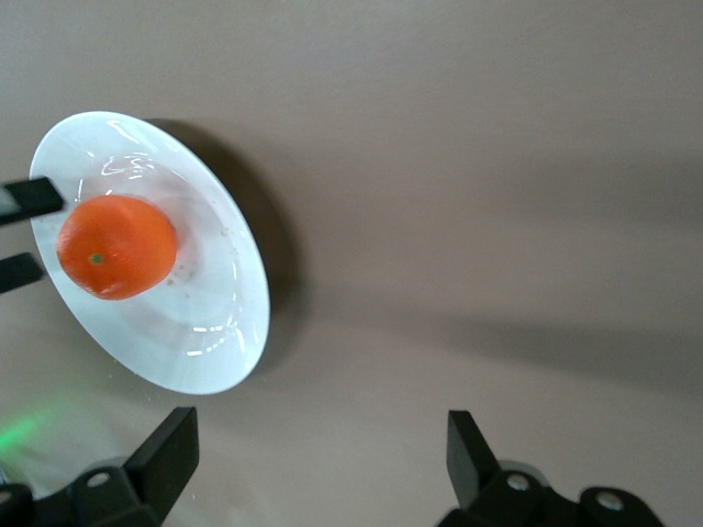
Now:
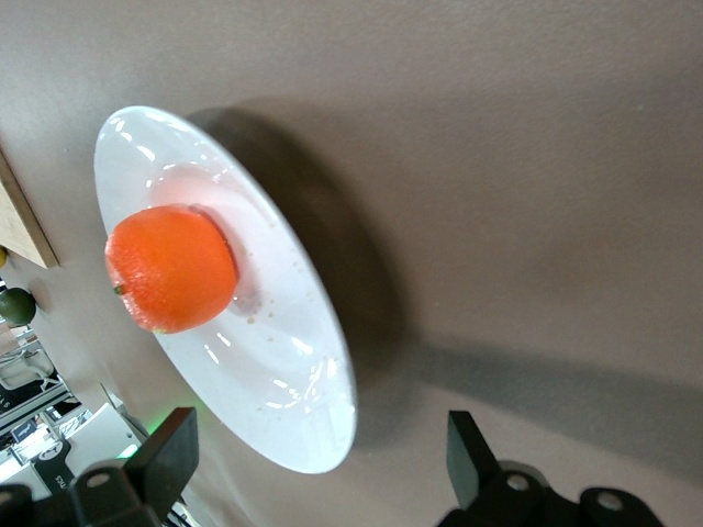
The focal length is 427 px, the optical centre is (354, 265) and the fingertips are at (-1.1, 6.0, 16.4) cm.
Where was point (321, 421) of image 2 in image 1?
[235, 346]
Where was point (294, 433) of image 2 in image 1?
[208, 363]
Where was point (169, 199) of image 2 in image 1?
[110, 189]
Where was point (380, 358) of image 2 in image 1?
[277, 299]
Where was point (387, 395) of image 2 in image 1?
[280, 327]
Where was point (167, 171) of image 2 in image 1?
[110, 166]
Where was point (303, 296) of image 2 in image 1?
[228, 260]
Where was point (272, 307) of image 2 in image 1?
[194, 271]
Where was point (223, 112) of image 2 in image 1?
[169, 123]
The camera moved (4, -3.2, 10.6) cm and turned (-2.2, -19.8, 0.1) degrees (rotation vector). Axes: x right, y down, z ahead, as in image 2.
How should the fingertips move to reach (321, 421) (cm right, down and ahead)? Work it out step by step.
Match in image 1: (235, 346)
Lens distortion: small
Without the rotation = (235, 346) rotated by (2.2, 19.8, -0.1) degrees = (386, 327)
Disparity in y = 327 − 421 = -94 px
Pixels from centre = 327 − 265 = 62 px
Depth = (focal length × move down − pixels from centre × move ahead) / disparity = (427 × (-3.2) − 62 × 10.6) / (-94) = (-1366.4 − 657.2) / (-94) = -2023.6 / (-94) = 21.5 cm
Right of the camera = (x − centre x) × depth / focal length = (321 − 354) × 21.5 / 427 = -1.7 cm
Down from the camera = (y − centre y) × depth / focal length = (421 − 265) × 21.5 / 427 = 7.9 cm
Offset = (right, down, depth) − fingertips = (-1.7, 7.9, 21.5) − (-1.1, 6.0, 16.4) = (-0.6, 1.9, 5.1) cm
If I closed now, would that point be between the fingertips? no
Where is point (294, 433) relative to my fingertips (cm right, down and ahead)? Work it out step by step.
Match in image 1: (208, 363)
Lens distortion: small
Without the rotation = (208, 363) rotated by (2.2, 19.8, -0.1) degrees = (362, 341)
Disparity in y = 341 − 433 = -92 px
Pixels from centre = 341 − 265 = 76 px
Depth = (focal length × move down − pixels from centre × move ahead) / disparity = (427 × (-3.2) − 76 × 10.6) / (-92) = (-1366.4 − 805.6) / (-92) = -2172 / (-92) = 23.6 cm
Right of the camera = (x − centre x) × depth / focal length = (294 − 354) × 23.6 / 427 = -3.3 cm
Down from the camera = (y − centre y) × depth / focal length = (433 − 265) × 23.6 / 427 = 9.3 cm
Offset = (right, down, depth) − fingertips = (-3.3, 9.3, 23.6) − (-1.1, 6.0, 16.4) = (-2.2, 3.3, 7.2) cm
If I closed now, would that point be between the fingertips? no
